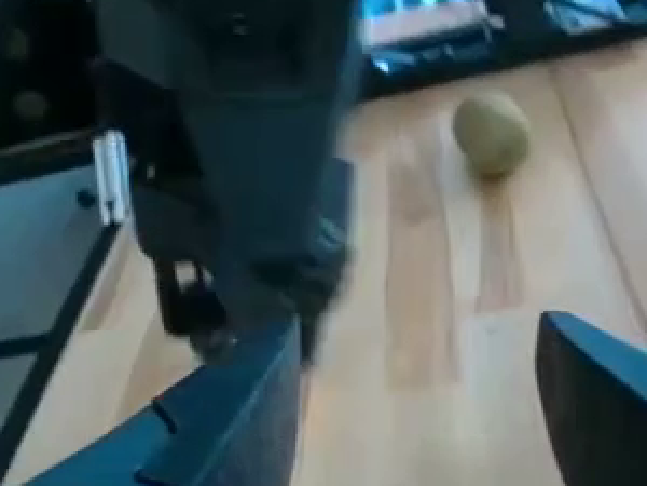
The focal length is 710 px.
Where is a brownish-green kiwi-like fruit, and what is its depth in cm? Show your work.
Pixel: (494, 132)
Opposite edges: (475, 96), (512, 174)
Span in pixels = √((512 − 475)² + (174 − 96)²) = 86 px
True span ≈ 6.1 cm
Depth = focal length × true span / span in pixels = 710 × 6.1 / 86 = 50.4 cm
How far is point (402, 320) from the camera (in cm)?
42.4
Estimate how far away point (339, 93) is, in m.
0.137
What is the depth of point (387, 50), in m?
0.658
